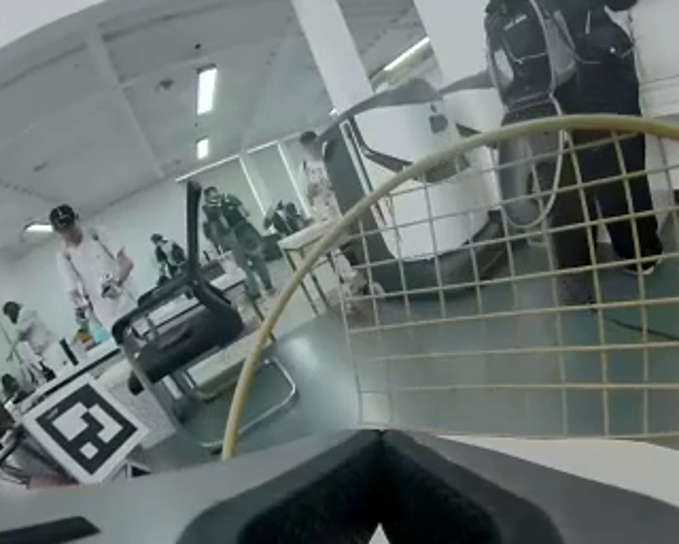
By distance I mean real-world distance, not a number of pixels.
Going straight from the spot at pixel (291, 332) to the spot at pixel (425, 351) covers 1.09 meters.
Measured from the camera, the spot at pixel (535, 296) is 1.26 meters away.
The spot at pixel (425, 351) sits 1.29 meters from the camera.
Along the camera's viewing axis, the spot at pixel (654, 96) is 0.84 meters out.
Seen from the camera, the spot at pixel (213, 73) lies at a depth of 3.00 meters.
Seen from the camera, the spot at pixel (291, 332) lies at a depth of 2.13 meters.
The distance between the lens and the spot at pixel (486, 94) is 1.65 meters.
The 3D distance between the spot at pixel (467, 332) and the spot at pixel (654, 96) comes to 1.30 meters.
